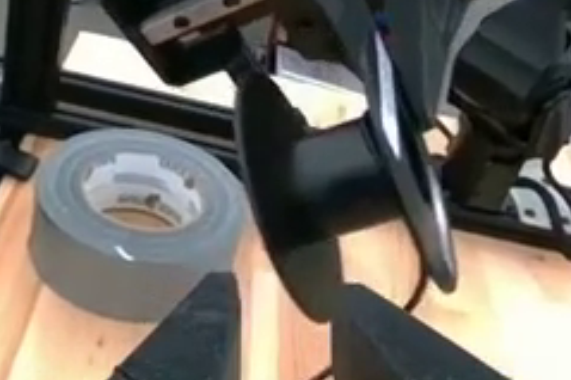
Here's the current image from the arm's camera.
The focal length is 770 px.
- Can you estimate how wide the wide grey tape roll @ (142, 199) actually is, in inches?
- It's about 4.9 in across.
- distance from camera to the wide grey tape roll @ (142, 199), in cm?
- Its depth is about 53.7 cm.
